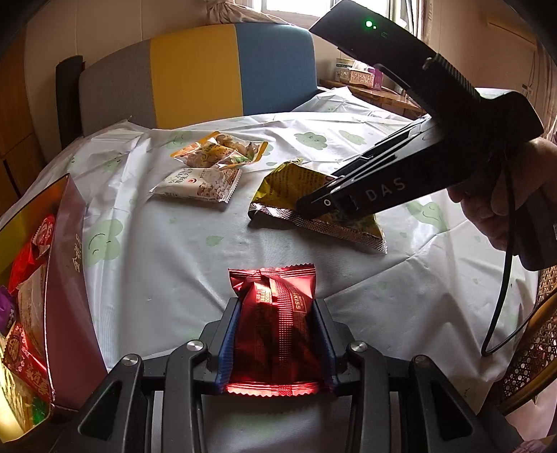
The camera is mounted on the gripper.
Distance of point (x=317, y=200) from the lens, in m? Point (x=317, y=200) has a depth from the camera of 0.153 meters.
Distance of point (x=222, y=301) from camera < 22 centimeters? yes
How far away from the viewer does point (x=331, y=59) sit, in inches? In camera coordinates, point (x=331, y=59) has a depth of 43.9 inches.
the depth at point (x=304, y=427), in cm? The camera sees point (x=304, y=427) at a depth of 7.4 centimeters.
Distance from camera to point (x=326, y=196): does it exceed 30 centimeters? no
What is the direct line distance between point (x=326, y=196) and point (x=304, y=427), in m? The Euclidean distance from point (x=326, y=196) to point (x=304, y=427) measures 0.137 meters.
